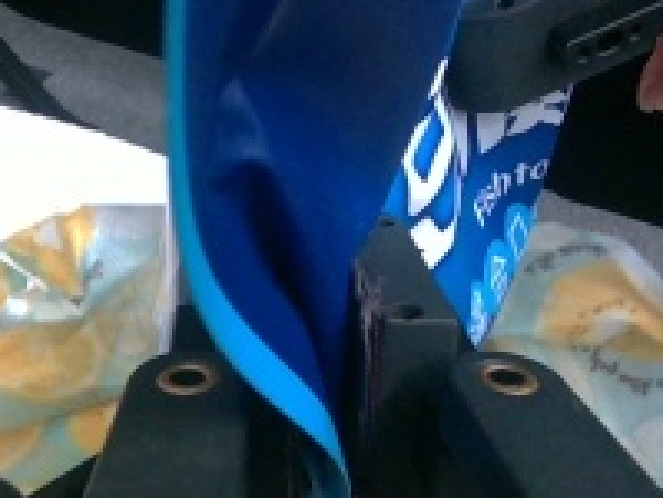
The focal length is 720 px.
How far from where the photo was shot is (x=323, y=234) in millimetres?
82

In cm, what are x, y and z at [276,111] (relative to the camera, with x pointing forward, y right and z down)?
(7.1, -0.6, -1.4)

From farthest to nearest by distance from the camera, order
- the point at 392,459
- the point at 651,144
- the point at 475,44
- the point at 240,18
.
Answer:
the point at 651,144
the point at 475,44
the point at 392,459
the point at 240,18

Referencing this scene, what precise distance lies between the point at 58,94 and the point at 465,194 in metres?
1.363

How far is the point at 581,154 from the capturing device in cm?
118.0

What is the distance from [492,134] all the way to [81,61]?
4.724 ft

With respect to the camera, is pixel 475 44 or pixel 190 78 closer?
pixel 190 78

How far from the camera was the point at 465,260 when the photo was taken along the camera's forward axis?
15.9cm

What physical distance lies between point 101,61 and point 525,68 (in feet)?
4.768

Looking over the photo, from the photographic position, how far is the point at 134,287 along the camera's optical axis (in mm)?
266

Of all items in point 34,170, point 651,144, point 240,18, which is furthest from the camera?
point 651,144

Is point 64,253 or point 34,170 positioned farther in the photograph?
point 34,170

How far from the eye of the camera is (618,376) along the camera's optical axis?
9.84 inches

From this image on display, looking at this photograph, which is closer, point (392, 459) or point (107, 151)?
point (392, 459)

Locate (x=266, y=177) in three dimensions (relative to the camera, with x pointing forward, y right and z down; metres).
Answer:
(0.075, -0.007, -0.007)

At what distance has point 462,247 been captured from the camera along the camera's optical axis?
15.9 cm

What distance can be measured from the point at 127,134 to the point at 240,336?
4.372 feet

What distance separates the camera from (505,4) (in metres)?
0.139

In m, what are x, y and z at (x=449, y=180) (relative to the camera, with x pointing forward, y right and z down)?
(0.152, 0.024, -0.014)

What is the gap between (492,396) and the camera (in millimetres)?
74

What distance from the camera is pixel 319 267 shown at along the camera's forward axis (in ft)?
0.273
